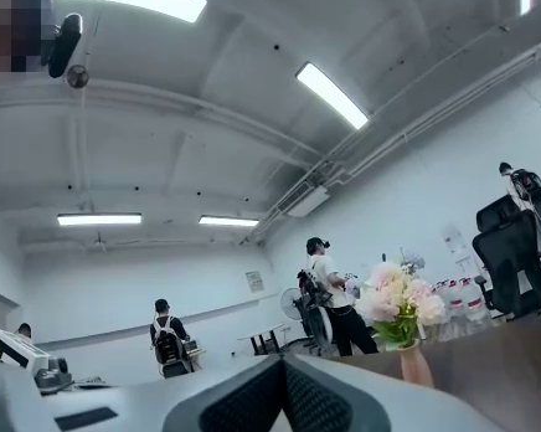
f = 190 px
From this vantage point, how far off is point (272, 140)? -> Somewhere near 299 centimeters.
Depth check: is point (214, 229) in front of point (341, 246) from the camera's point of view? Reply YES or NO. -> NO
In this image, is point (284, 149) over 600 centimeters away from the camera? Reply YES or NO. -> NO
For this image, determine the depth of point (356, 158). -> Roughly 325 centimeters from the viewpoint.
